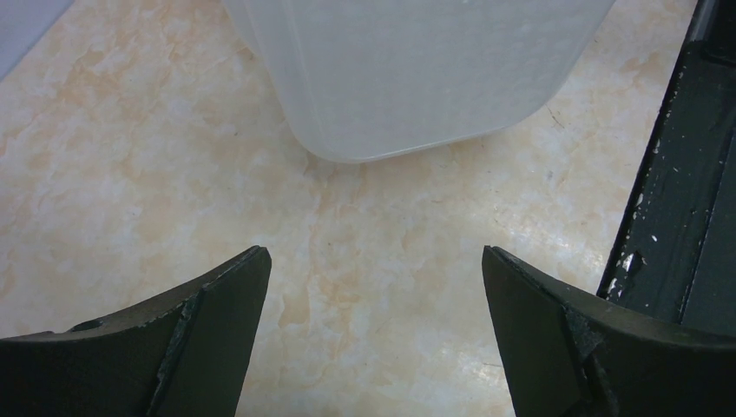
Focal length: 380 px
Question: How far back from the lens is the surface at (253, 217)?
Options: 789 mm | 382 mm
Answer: 382 mm

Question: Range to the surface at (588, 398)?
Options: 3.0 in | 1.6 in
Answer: 3.0 in

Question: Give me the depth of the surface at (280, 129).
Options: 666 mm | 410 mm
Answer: 410 mm

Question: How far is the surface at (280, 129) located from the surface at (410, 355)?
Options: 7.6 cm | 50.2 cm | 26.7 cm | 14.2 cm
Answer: 26.7 cm

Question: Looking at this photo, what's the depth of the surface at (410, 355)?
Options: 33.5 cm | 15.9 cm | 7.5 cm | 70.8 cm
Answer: 33.5 cm

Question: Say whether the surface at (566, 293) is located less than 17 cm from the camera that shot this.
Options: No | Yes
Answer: Yes

